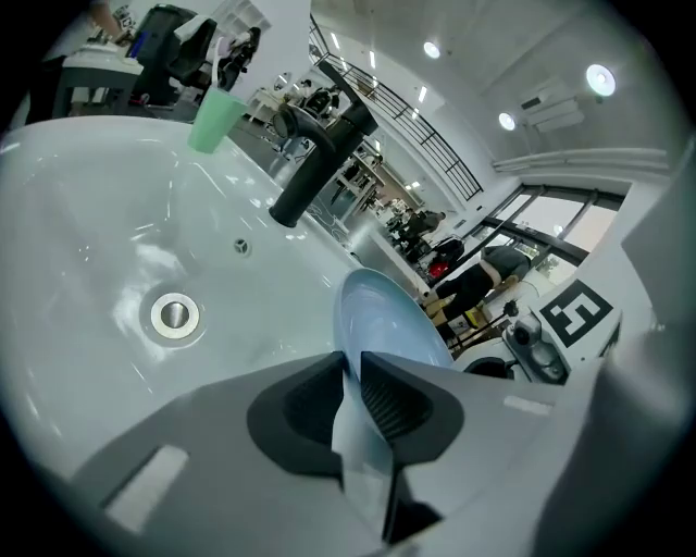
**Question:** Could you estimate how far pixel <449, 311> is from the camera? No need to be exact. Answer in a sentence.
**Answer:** I'd estimate 1.9 meters.

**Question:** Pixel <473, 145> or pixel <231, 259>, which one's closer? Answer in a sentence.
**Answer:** Pixel <231, 259> is closer.

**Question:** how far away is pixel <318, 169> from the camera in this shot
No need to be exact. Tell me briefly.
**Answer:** Around 0.2 meters.

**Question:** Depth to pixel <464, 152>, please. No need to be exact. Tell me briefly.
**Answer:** Depth: 3.7 meters.

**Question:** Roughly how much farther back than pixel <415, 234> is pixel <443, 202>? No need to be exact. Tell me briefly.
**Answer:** Something like 0.8 meters.

